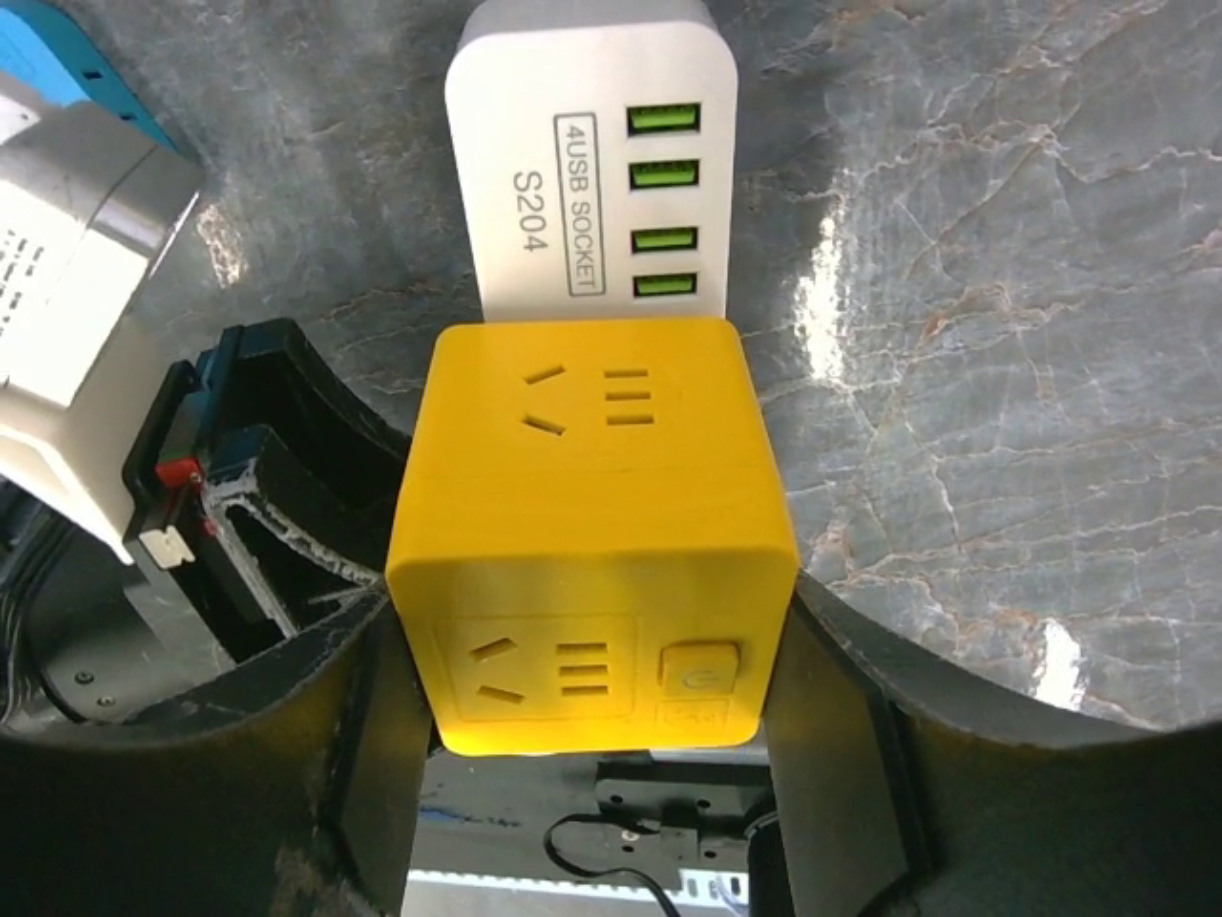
1. Before the grasp: does the yellow cube adapter at (592,568) fit within a 0.02 meters grip aperture? Reply YES or NO.
NO
2. Give an estimate of the distance between the white USB power strip at (592,109) and the yellow cube adapter at (592,568). Give it in m. Tell me briefly.
The distance is about 0.077 meters.
